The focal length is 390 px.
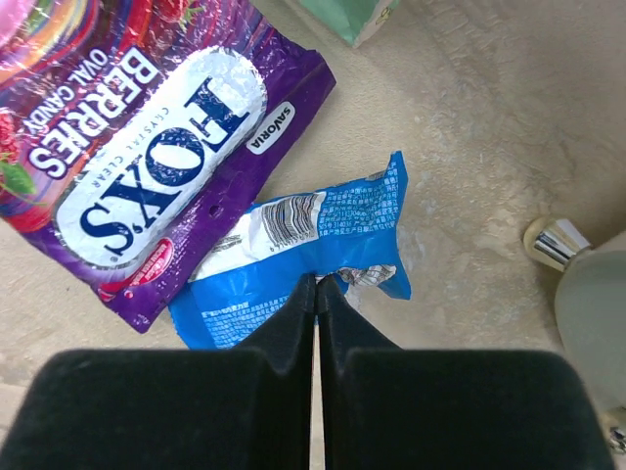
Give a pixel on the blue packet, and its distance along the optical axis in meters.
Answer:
(293, 255), 0.150 meters

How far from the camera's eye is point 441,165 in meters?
0.18

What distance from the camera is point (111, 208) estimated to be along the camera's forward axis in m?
0.14

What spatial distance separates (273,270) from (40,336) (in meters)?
0.12

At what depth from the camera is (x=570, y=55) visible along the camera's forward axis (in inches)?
6.93

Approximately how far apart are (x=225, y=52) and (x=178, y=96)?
2.2cm

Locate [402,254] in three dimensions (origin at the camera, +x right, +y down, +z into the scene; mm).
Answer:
(42, 7, 193)

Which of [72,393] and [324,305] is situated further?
[324,305]

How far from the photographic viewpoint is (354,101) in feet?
0.56

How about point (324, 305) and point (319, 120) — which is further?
point (319, 120)

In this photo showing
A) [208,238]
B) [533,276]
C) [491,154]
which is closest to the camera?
[208,238]

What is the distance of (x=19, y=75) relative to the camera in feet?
0.40

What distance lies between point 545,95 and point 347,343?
0.548 ft

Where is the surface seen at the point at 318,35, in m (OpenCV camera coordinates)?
(-0.001, -0.085, 0.160)

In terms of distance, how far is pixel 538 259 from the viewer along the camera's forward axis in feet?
0.62

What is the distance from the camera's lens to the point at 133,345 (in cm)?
18.8

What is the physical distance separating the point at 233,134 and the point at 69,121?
0.177 feet

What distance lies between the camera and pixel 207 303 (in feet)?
0.54
